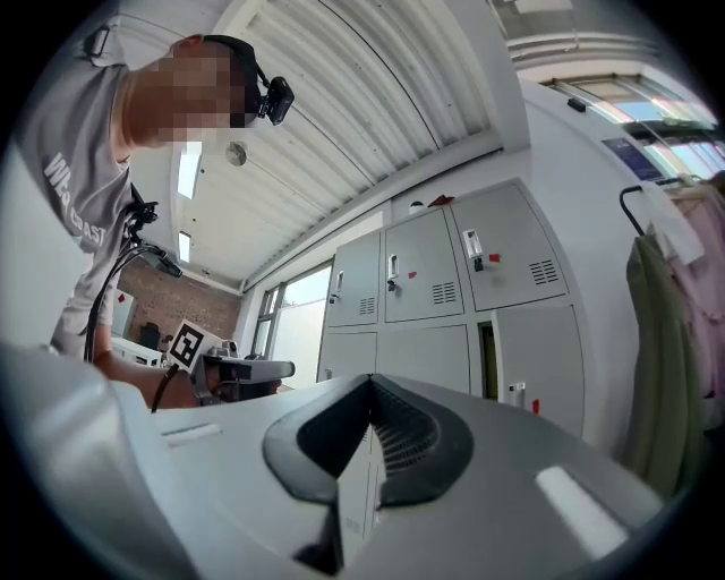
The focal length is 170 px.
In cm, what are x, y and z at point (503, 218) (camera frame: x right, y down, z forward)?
(43.2, -21.7, 43.3)

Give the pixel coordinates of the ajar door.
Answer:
[538,364]

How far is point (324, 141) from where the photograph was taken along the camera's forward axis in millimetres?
1219

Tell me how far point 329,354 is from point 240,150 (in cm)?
155.8

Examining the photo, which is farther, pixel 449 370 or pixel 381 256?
pixel 381 256

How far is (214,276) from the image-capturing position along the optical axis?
4.240m

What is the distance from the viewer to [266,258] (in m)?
3.364

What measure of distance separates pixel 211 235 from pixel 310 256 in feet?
7.219

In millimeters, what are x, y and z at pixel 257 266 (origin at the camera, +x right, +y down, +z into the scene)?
(-2641, -492, 3765)

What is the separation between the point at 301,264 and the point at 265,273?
149.5cm

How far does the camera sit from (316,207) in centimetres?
200.0

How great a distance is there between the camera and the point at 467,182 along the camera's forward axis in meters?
1.045

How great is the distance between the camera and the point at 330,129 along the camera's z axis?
1123 millimetres

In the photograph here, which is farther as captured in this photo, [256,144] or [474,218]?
[256,144]

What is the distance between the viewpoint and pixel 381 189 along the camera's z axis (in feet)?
4.997

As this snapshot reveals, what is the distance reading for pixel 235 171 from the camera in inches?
56.61

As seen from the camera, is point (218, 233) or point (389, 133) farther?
point (218, 233)

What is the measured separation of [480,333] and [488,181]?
1.145m
